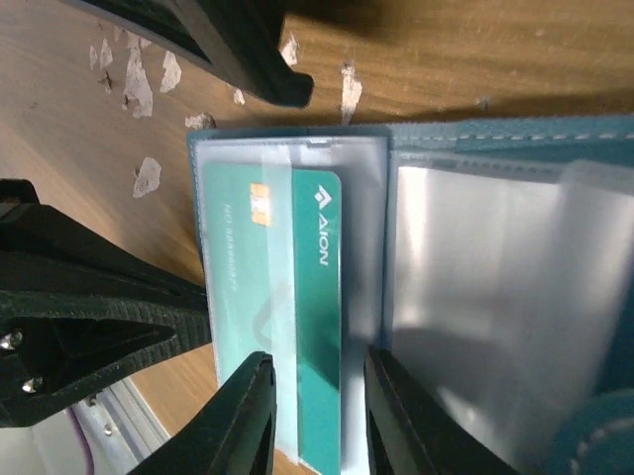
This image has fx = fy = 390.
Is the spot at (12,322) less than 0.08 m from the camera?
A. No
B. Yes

A

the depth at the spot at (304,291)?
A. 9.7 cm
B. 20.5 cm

A

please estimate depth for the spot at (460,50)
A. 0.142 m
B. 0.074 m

B

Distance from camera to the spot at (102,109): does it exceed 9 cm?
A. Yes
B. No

A

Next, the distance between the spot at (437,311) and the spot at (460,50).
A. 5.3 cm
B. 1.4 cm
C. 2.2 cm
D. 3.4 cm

A

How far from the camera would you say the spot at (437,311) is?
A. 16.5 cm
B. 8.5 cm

B

